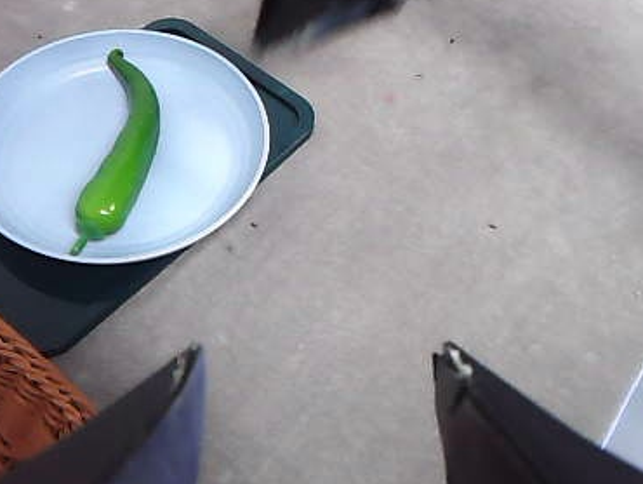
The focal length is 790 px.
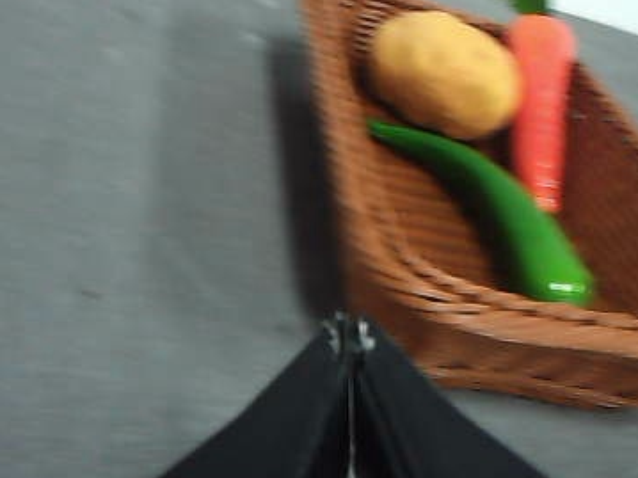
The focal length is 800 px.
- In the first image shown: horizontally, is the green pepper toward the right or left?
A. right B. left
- B.
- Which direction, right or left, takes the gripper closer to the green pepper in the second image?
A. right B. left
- A.
